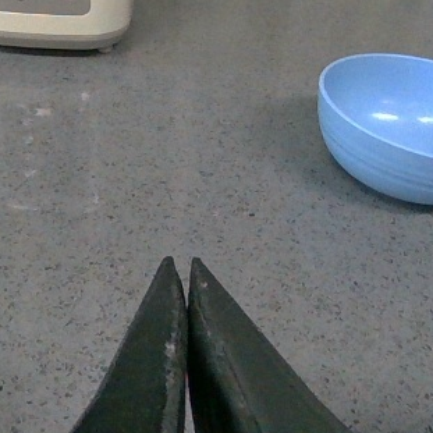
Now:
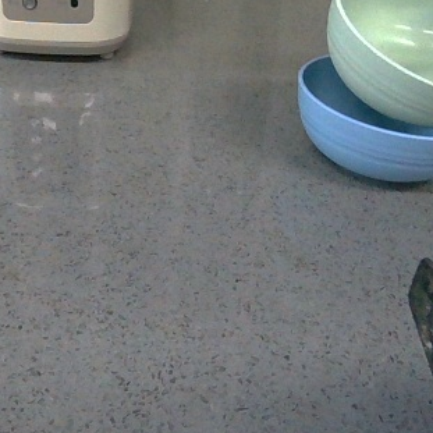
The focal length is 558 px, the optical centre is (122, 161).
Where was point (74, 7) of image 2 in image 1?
out of view
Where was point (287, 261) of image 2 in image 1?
[307, 302]
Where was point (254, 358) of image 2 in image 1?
hidden
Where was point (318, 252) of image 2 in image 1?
[341, 291]
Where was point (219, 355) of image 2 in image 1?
hidden
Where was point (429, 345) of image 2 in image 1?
on the gripper
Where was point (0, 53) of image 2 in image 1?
out of view
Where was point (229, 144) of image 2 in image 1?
[239, 155]
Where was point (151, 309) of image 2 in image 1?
hidden
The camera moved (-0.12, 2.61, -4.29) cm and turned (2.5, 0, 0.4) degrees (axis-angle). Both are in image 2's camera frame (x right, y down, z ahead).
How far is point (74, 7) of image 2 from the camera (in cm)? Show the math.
Match in image 1: out of view, so can't triangulate
Estimated depth ~ 51.2 cm
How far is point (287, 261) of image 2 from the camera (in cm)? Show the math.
Match in image 1: (307, 302)
Lens distortion: small
With the camera's turn undone = (307, 302) rotated by (-2.5, 0, -0.4) degrees = (310, 327)
Shift in y = 327 - 261 = 66 px
Pixels from centre = 327 - 161 = 166 px
Depth = (focal length * move down - pixels from centre * move ahead) / shift = (558 * 2.61 - 166 * (-4.29)) / 66 = (1456.38 - (-712.14)) / 66 = 2168.52 / 66 = 32.9 cm
